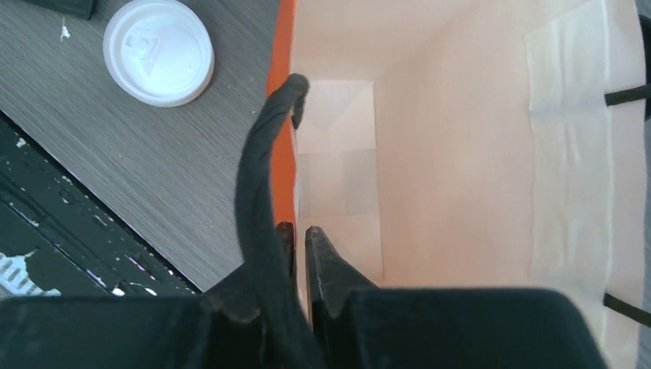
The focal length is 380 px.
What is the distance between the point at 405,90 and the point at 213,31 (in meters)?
0.20

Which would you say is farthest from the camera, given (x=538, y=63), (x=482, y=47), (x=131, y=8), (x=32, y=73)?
(x=32, y=73)

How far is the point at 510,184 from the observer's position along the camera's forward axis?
23.3cm

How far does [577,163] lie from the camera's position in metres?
0.21

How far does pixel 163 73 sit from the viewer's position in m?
0.34

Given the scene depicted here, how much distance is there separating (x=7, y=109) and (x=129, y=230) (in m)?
0.17

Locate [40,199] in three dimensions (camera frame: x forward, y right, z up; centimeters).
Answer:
(36.6, -28.8, -1.5)

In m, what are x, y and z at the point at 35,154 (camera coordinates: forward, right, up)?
(0.362, -0.290, 0.030)

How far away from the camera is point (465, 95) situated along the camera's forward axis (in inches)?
10.18

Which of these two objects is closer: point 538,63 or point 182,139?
point 538,63

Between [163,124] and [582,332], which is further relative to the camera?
[163,124]

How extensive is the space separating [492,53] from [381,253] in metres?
0.20

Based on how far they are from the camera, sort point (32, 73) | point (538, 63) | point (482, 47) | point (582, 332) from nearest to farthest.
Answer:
1. point (582, 332)
2. point (538, 63)
3. point (482, 47)
4. point (32, 73)

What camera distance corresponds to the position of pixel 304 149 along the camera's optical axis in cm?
36.7

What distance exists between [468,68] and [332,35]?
97 mm

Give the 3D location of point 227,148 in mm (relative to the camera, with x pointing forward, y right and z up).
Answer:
(384, -101, 37)

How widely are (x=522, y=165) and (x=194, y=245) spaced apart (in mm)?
308

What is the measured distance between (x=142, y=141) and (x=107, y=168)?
45mm

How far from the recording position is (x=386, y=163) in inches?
14.06

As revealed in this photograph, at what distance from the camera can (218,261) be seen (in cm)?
39.3

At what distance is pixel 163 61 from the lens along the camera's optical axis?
340 millimetres

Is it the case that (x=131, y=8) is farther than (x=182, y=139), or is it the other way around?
(x=182, y=139)

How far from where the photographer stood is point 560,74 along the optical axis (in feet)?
0.69
